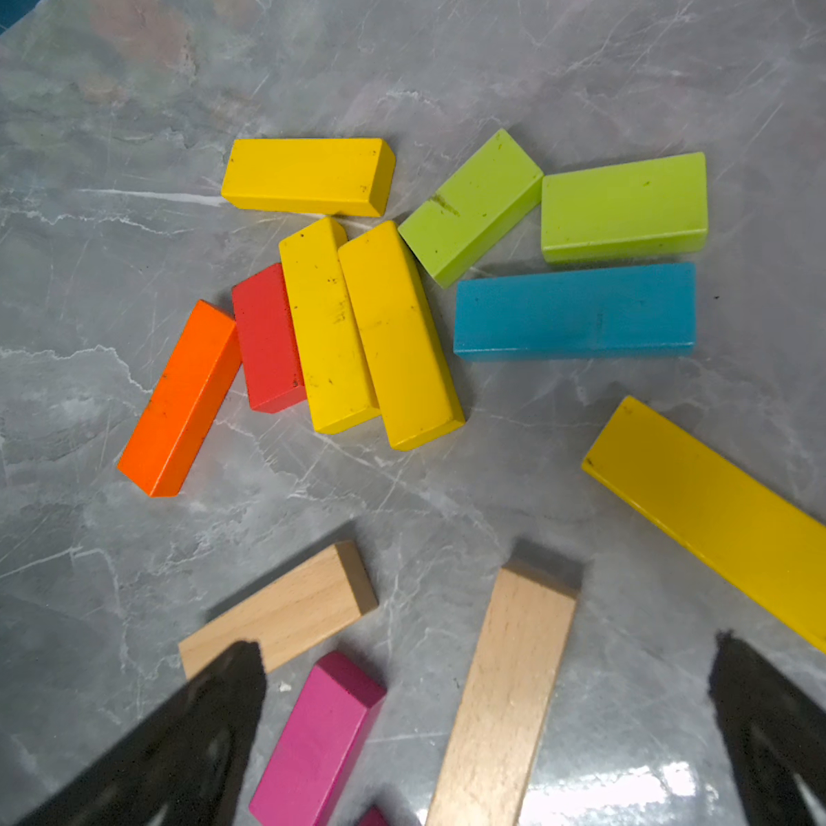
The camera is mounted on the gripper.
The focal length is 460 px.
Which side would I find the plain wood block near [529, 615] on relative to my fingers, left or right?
right
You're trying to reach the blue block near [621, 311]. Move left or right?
right
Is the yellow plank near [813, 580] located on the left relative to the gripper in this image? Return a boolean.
false
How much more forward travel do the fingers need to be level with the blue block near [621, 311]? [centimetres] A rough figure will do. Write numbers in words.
ten centimetres
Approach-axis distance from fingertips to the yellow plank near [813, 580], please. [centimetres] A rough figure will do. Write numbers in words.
four centimetres
